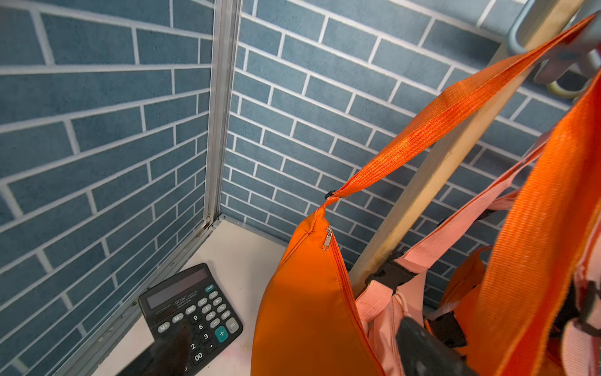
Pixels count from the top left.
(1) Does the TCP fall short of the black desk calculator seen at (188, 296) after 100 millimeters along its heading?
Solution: yes
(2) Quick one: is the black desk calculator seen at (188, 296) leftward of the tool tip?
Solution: yes
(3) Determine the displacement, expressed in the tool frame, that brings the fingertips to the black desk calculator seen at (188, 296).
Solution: left 188 millimeters / down 225 millimeters / forward 203 millimeters
